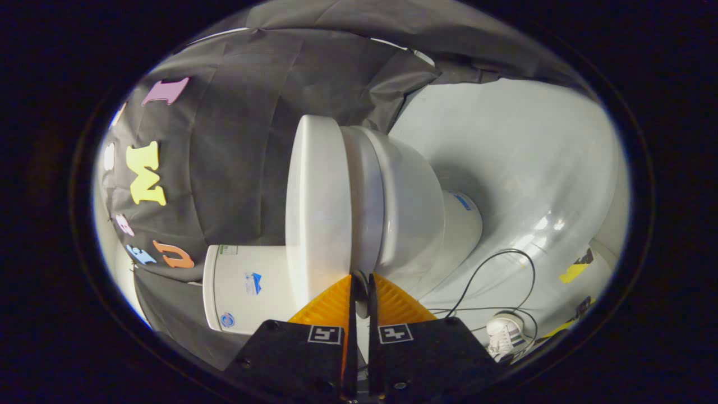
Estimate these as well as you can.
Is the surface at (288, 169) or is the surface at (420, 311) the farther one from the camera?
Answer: the surface at (288, 169)
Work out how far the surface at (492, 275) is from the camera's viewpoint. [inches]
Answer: approximately 14.7 inches
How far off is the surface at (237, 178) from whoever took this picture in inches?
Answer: approximately 30.4 inches
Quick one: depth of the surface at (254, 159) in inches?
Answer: approximately 30.6 inches
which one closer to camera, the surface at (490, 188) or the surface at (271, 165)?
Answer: the surface at (490, 188)
